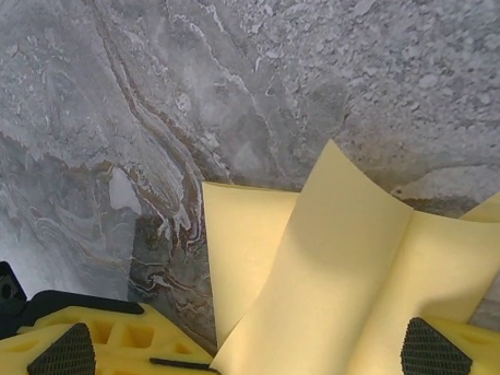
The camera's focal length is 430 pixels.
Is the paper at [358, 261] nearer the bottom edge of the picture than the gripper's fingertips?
No
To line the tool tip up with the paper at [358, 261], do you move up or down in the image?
Up
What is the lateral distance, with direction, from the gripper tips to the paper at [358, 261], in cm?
Right by 2.4cm
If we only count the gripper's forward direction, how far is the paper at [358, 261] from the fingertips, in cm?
0.8cm
